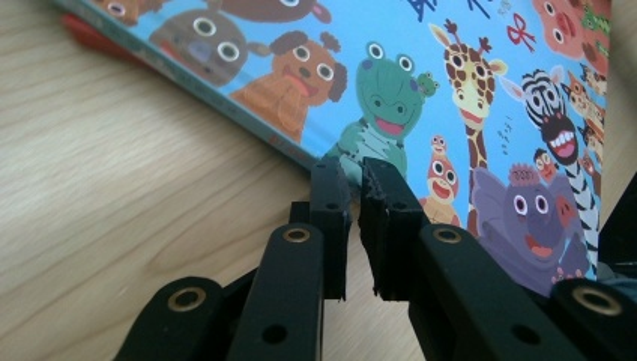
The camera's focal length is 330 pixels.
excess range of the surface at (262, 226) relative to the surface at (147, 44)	2.6 cm.
